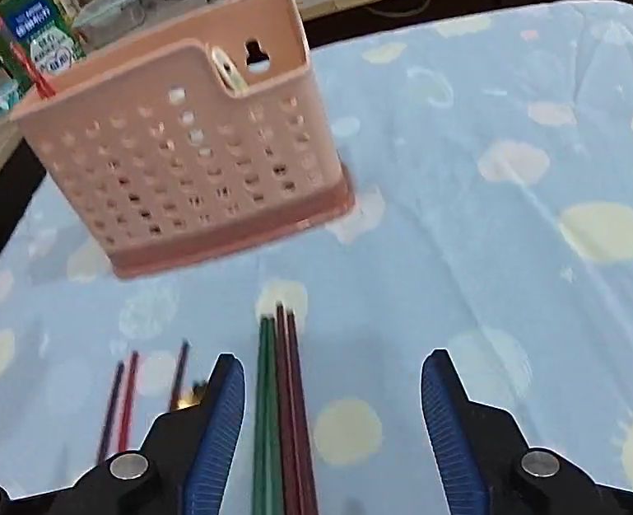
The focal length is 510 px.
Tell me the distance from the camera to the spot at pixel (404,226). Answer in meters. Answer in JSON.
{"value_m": 0.307}
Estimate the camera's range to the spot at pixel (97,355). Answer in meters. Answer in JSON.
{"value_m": 0.317}
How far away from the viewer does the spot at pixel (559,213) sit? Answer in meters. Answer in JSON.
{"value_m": 0.274}
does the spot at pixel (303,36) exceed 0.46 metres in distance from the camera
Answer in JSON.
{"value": false}
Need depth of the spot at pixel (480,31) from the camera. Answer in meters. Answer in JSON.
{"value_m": 0.450}
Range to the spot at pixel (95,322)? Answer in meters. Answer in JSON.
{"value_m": 0.338}
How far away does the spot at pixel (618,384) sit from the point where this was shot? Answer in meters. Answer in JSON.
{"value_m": 0.199}
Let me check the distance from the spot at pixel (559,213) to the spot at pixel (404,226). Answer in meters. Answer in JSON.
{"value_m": 0.094}
